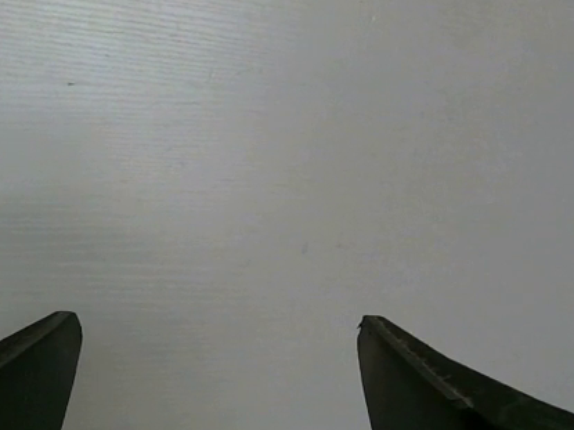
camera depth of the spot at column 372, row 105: 37.0 cm.
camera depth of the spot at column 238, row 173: 33.7 cm.
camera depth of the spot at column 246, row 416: 35.5 cm.
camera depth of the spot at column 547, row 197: 44.0 cm.
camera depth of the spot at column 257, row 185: 34.2 cm.
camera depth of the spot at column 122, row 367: 31.8 cm.
